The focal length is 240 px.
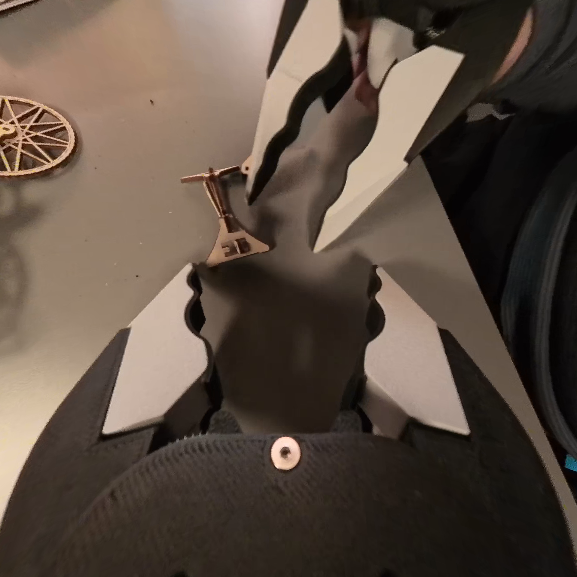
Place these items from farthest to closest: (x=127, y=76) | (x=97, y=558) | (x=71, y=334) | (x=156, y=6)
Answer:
(x=156, y=6) > (x=127, y=76) > (x=71, y=334) > (x=97, y=558)

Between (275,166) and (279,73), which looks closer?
(279,73)

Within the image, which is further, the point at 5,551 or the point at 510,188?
the point at 510,188

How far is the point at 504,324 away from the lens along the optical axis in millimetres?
199

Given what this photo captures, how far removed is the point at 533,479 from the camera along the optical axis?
5.0cm

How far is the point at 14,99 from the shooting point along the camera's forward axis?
0.161 metres

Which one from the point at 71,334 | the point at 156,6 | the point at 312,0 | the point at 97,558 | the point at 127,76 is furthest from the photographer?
the point at 156,6

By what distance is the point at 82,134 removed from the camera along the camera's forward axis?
6.66 inches

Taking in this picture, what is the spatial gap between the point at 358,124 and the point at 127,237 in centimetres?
18.8

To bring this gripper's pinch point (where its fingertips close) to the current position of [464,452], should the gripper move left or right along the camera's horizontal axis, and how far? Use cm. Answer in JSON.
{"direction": "right", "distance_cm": 3.9}

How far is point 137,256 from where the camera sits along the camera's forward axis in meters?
0.148

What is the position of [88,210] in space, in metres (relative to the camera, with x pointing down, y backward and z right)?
(-0.049, -0.154, -0.127)

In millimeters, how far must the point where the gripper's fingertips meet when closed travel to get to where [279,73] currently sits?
99

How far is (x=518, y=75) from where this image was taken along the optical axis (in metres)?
0.152

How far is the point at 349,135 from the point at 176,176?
133 mm

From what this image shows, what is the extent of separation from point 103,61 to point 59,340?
21.4 centimetres

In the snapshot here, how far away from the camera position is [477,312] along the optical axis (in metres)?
0.155

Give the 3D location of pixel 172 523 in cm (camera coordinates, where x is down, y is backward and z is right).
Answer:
(4.0, -4.1, -2.0)

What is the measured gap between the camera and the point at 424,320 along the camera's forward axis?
91 mm

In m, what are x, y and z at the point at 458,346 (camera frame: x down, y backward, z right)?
(0.019, -0.080, 0.056)

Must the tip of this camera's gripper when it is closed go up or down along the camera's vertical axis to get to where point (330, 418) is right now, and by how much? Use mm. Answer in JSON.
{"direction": "down", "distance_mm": 86}

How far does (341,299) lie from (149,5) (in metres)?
0.302

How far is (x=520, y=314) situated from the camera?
0.631 feet

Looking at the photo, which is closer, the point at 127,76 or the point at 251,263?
the point at 251,263

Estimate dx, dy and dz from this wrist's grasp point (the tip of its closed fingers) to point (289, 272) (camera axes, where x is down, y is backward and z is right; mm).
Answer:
(5, -1, 1)

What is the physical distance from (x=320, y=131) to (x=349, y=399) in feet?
0.624

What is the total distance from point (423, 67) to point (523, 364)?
0.225m
